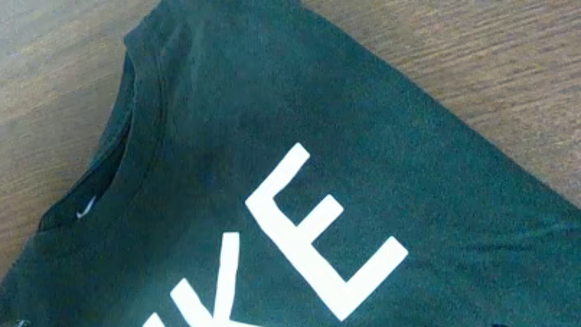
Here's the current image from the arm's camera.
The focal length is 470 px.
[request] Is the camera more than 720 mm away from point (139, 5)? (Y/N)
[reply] N
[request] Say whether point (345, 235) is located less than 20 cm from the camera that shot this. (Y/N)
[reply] N
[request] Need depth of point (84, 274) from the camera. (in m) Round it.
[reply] Looks like 0.31 m.
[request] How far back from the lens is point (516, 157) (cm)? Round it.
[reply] About 23 cm from the camera.
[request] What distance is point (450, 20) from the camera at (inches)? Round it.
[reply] Looks like 10 in.
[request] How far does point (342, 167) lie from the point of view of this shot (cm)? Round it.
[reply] Close to 26 cm.
